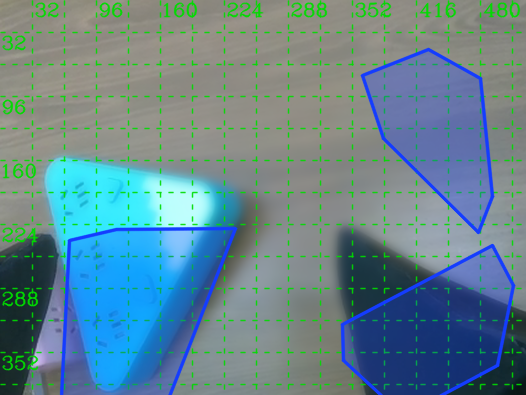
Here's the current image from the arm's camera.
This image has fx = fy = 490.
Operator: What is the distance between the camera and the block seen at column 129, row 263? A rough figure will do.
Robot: 281 millimeters
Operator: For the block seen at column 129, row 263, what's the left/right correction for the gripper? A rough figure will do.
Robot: left: 42 millimeters
